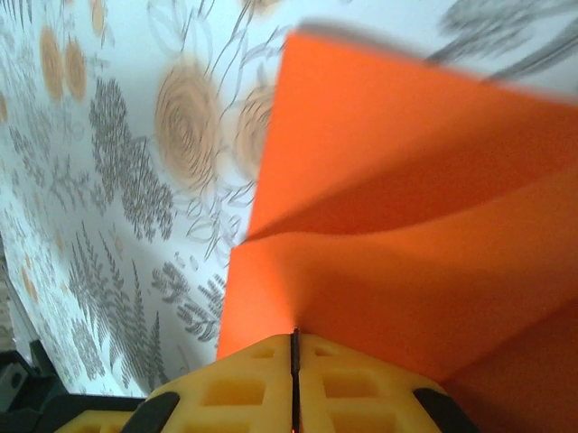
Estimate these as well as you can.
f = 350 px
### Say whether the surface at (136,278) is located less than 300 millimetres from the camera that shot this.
yes

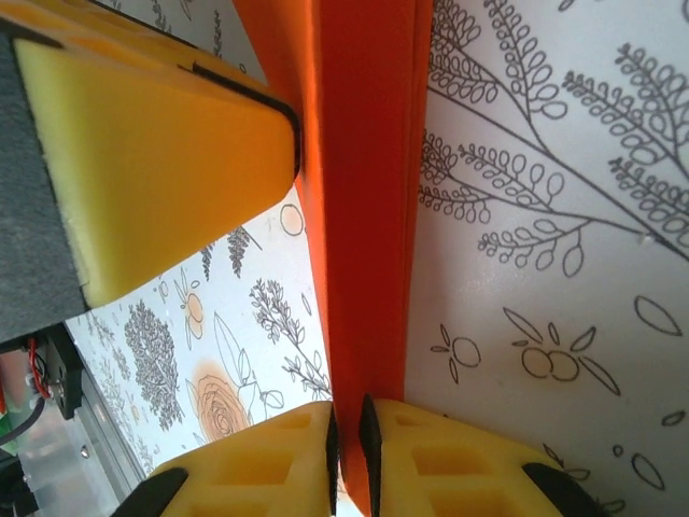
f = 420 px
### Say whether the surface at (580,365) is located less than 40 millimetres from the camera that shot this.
no

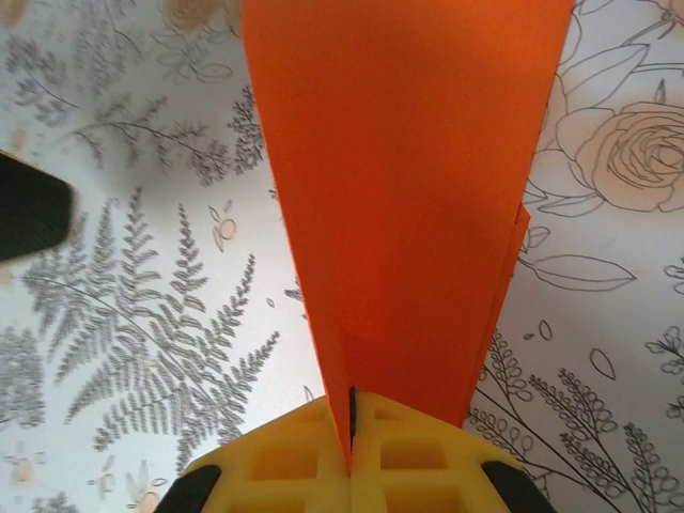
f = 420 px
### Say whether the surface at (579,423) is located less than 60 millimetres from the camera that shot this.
no

